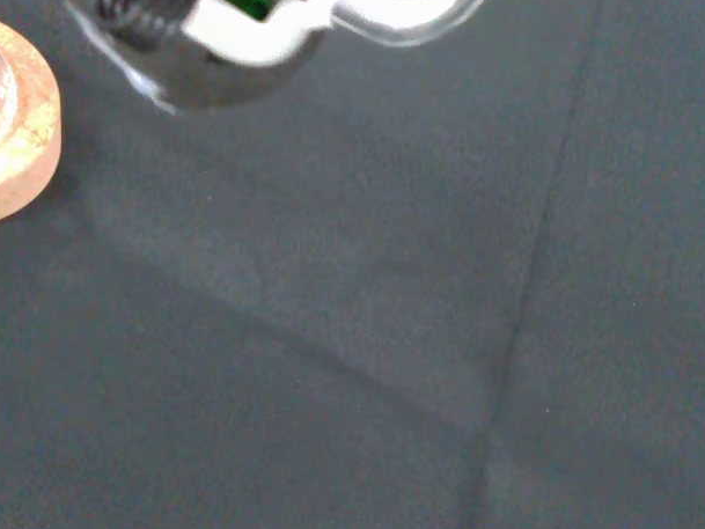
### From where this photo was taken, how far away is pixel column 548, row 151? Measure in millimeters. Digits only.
394

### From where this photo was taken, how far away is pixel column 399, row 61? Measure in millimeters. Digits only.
377

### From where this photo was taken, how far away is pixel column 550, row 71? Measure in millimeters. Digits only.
419

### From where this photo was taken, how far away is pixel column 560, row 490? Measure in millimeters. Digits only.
319

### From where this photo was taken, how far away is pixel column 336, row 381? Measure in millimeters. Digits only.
298

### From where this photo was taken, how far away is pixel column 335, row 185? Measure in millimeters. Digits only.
334

